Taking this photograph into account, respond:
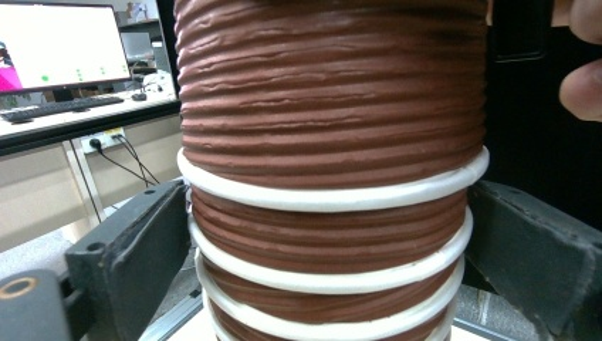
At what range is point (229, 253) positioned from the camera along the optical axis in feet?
0.217

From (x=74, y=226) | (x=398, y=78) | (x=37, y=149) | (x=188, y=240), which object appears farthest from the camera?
(x=74, y=226)

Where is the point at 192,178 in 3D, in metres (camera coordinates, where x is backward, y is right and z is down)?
(-0.068, -0.024, 0.002)

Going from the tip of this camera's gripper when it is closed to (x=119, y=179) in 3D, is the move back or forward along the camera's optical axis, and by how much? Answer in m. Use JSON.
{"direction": "forward", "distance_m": 1.277}

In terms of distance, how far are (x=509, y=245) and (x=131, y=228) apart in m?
0.090

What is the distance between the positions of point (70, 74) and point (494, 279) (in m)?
1.853

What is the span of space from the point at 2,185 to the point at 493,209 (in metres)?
1.480

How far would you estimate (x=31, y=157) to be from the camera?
1.121 metres

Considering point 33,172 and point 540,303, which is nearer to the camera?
point 540,303

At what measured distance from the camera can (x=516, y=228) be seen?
0.074 meters

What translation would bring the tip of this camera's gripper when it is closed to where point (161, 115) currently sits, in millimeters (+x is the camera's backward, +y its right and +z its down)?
(-896, -468, -189)

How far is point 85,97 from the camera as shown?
62.06 inches

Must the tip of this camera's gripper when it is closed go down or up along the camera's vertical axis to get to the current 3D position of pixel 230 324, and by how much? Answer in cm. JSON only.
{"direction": "down", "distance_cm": 2.9}

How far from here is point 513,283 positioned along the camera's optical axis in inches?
2.98

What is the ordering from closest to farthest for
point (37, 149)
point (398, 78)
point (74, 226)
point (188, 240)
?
point (398, 78) → point (188, 240) → point (37, 149) → point (74, 226)

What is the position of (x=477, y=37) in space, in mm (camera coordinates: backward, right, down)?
(-61, 35, -27)

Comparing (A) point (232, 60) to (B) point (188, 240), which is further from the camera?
(B) point (188, 240)

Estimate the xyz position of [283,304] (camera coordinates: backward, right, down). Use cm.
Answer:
(-6.2, -0.4, 2.7)

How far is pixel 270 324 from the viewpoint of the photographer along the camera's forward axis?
0.063 m

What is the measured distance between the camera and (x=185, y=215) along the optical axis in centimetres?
9.3

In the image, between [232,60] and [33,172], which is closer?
[232,60]

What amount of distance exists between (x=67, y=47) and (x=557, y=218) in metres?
1.871

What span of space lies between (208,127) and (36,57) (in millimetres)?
1797

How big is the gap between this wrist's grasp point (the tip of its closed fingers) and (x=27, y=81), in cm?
177.4

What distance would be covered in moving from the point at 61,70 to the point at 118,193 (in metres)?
0.639

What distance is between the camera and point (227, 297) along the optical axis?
6.9 cm

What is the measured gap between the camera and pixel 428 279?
0.065 meters
